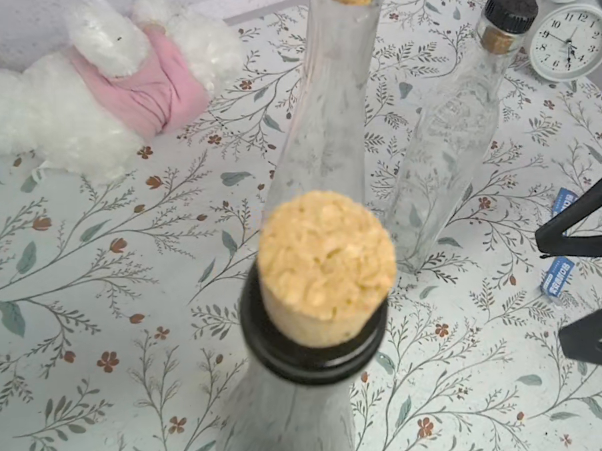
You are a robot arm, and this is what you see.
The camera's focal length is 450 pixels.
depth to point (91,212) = 0.47m
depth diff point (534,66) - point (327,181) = 0.35m
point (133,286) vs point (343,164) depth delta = 0.21m
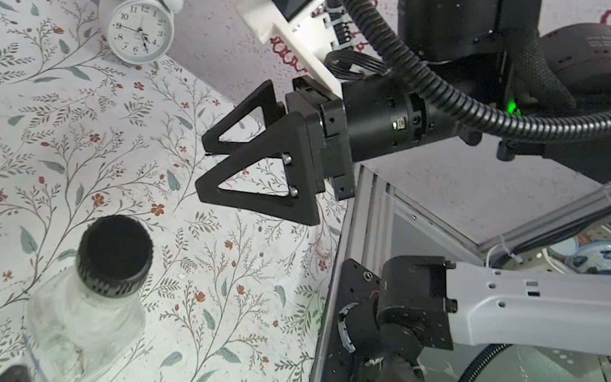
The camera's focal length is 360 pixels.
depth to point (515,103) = 0.26m
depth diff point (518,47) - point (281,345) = -0.21m
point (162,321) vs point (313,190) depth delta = 0.14m
